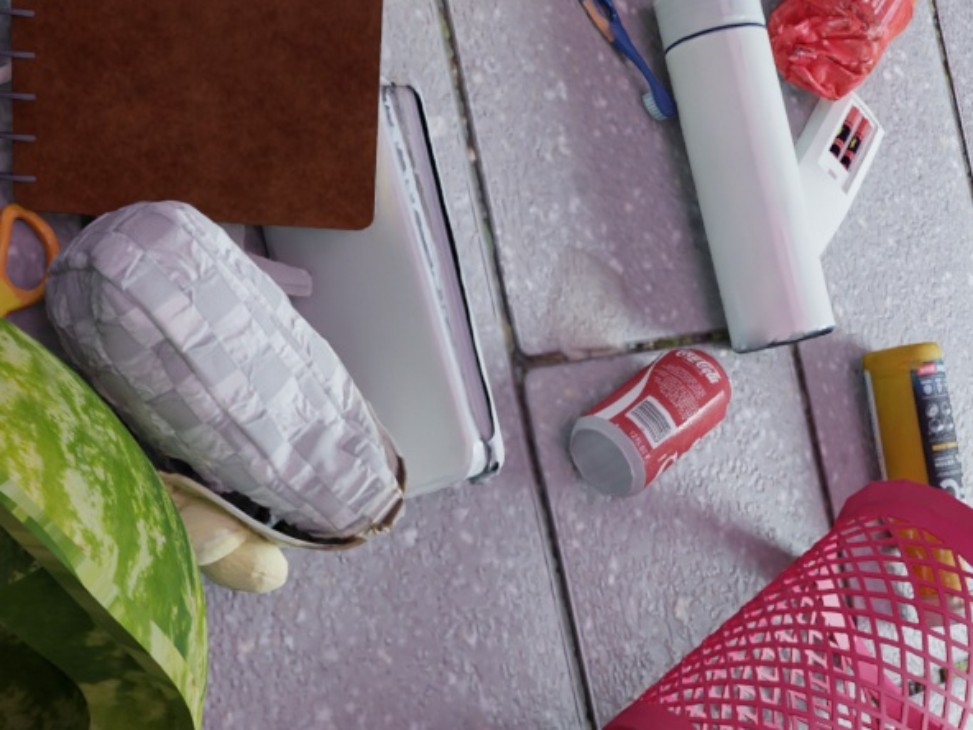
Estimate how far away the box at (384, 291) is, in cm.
76.5
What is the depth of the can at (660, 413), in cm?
86.4
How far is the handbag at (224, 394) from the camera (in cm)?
65.6
